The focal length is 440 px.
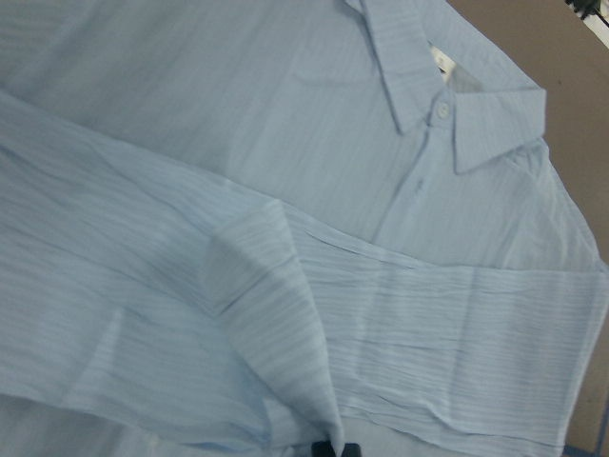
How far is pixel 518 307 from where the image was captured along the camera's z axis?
1.269 ft

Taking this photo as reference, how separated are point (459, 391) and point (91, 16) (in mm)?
354

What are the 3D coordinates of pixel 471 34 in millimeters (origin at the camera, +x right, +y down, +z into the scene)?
(137, -162, 364)

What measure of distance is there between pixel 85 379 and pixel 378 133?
0.781ft

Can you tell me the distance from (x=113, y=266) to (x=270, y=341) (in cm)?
10.5

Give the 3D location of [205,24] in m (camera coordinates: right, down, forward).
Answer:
(-0.058, -0.121, 0.259)

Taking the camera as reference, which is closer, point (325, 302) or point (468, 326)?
point (325, 302)

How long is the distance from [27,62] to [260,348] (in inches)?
7.08

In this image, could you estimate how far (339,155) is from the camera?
0.301 meters

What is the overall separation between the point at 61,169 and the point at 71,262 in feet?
0.153

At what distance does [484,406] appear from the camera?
362 mm

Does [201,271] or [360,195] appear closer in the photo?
[201,271]

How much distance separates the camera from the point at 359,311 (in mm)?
305

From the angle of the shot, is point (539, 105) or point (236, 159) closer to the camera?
point (236, 159)

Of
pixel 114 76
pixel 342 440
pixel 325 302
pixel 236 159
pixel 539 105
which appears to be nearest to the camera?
pixel 342 440

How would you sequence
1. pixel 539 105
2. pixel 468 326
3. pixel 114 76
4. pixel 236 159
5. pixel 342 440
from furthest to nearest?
pixel 539 105, pixel 468 326, pixel 236 159, pixel 114 76, pixel 342 440

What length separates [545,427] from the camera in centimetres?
39.1

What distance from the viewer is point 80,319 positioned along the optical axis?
0.731 feet

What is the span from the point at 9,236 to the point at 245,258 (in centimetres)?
11.8

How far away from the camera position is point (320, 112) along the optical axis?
294mm

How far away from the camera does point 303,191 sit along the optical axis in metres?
0.287

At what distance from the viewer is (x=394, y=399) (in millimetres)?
316

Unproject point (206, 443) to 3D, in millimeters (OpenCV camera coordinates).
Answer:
(-56, 119, 249)
